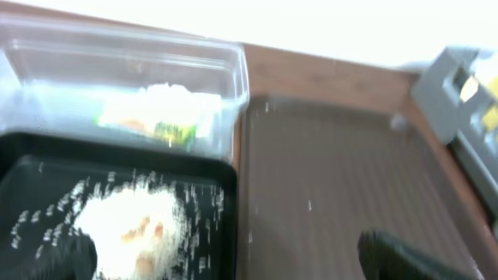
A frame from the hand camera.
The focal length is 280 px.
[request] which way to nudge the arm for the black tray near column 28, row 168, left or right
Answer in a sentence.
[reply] In this image, the black tray near column 28, row 168 sits on the gripper's left.
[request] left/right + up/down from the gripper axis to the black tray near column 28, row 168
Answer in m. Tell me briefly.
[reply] It's 0.230 m to the left and 0.092 m down.
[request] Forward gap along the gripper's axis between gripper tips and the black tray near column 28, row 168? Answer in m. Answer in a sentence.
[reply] Measured along the approach axis, the fingertips are short of the black tray near column 28, row 168 by 0.206 m.
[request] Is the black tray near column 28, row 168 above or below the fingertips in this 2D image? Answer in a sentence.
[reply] In the 2D image, the black tray near column 28, row 168 is above the fingertips.
